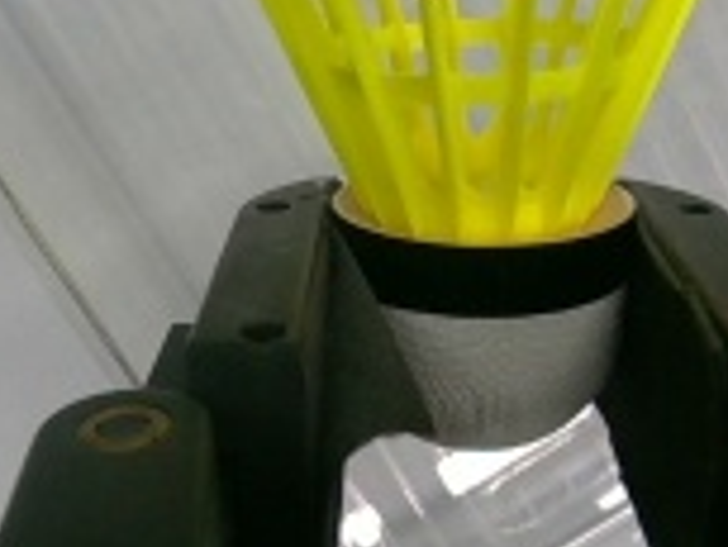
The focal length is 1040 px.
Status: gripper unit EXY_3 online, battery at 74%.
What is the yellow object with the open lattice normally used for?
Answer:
It is a shuttlecock, which is hit back and forth with rackets in badminton.
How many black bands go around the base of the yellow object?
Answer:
There is one black band.
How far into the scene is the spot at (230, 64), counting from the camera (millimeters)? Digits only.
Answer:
212
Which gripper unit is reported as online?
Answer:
EXY_3
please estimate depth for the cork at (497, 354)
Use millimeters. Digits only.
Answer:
93
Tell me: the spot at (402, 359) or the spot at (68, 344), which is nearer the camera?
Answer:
spot at (402, 359)
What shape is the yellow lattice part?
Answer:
It is a hollow cone shape that flares out toward the top.
